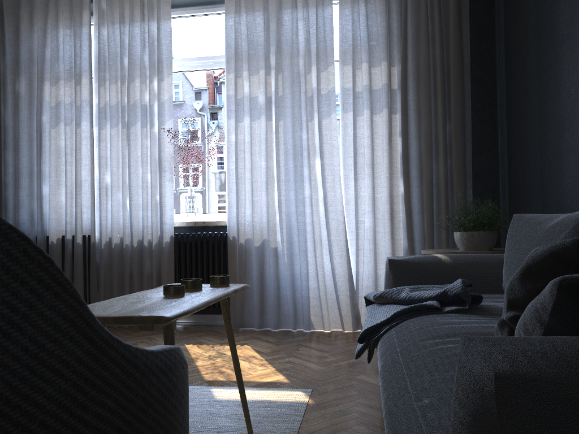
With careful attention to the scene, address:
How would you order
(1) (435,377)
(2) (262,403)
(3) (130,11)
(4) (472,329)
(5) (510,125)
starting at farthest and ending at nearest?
(3) (130,11)
(5) (510,125)
(2) (262,403)
(4) (472,329)
(1) (435,377)

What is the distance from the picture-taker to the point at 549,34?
2.70 meters

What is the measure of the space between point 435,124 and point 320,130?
32.7 inches

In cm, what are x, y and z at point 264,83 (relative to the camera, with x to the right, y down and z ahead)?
(-19, -109, 385)

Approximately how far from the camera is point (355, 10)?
12.2 ft

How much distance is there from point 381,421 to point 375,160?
216 cm

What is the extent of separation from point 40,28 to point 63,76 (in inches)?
16.8

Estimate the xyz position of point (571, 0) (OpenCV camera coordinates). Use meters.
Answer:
(1.36, -1.08, 2.41)

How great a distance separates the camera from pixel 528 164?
3.10 m

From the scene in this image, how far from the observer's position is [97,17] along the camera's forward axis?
13.4ft

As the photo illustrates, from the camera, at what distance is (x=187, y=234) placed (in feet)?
13.0

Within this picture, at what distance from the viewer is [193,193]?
161 inches

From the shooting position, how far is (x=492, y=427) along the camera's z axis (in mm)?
506

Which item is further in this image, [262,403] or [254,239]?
[254,239]

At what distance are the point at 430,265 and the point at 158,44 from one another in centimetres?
278

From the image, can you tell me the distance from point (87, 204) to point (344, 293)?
2.20 metres

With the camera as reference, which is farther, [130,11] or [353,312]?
[130,11]

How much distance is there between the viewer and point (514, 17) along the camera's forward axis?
333 centimetres

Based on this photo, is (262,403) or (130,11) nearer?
(262,403)

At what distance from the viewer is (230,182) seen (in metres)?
3.87

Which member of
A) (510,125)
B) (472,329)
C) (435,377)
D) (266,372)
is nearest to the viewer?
(435,377)

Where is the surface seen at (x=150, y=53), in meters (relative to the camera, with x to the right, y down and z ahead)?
(-1.10, -1.35, 3.95)

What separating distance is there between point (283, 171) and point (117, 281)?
1583mm
